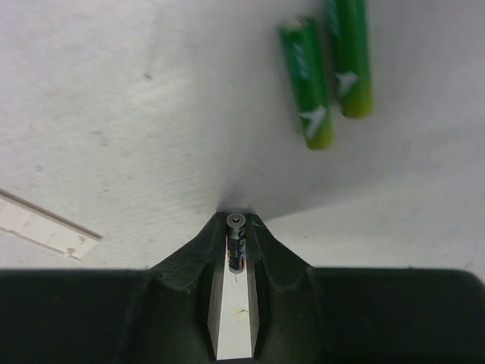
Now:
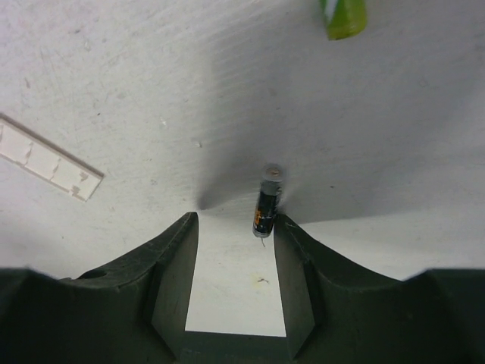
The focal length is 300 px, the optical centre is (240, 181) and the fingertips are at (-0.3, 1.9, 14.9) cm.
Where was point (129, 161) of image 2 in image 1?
[129, 225]
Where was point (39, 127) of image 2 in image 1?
[43, 201]
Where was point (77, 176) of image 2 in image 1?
[74, 239]
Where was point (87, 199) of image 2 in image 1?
[81, 257]
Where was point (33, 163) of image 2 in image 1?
[30, 231]
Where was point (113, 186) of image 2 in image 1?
[109, 245]
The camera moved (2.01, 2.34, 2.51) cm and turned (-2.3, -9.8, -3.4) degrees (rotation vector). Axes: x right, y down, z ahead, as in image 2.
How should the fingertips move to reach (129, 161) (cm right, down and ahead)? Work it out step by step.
Same point in image 1: (129, 225)
Lens distortion: small
Corrected for the turn = (129, 225) rotated by (2.3, 9.8, 3.4) degrees = (183, 206)
Disparity in x = 183 - 129 = 54 px
Pixels from centre = 183 - 240 = -57 px
Depth = (focal length * move right - pixels from centre * move ahead) / disparity = (300 * 2.01 - (-57) * 2.51) / 54 = (603 - (-143.07)) / 54 = 746.07 / 54 = 13.8 cm
Right of the camera = (x - centre x) * depth / focal length = (129 - 240) * 13.8 / 300 = -5.1 cm
Down from the camera = (y - centre y) * depth / focal length = (161 - 181) * 13.8 / 300 = -0.9 cm
Offset = (right, down, depth) - fingertips = (-5.1, -0.9, 13.8) - (-0.3, 1.9, 14.9) = (-4.8, -2.8, -1.1) cm
If I closed now, would that point be between the fingertips? no
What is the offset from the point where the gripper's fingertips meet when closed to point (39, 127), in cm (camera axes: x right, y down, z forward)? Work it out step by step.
Same point in image 1: (43, 201)
Lens distortion: small
Corrected for the turn = (43, 201) rotated by (2.3, 9.8, 3.4) degrees = (109, 178)
Disparity in x = 109 - 39 = 70 px
Pixels from centre = 109 - 240 = -131 px
Depth = (focal length * move right - pixels from centre * move ahead) / disparity = (300 * 2.01 - (-131) * 2.51) / 70 = (603 - (-328.81)) / 70 = 931.81 / 70 = 13.3 cm
Right of the camera ≈ -9.1 cm
Down from the camera ≈ -2.4 cm
Offset = (right, down, depth) - fingertips = (-9.1, -2.4, 13.3) - (-0.3, 1.9, 14.9) = (-8.8, -4.3, -1.6) cm
If I closed now, would that point be between the fingertips? no
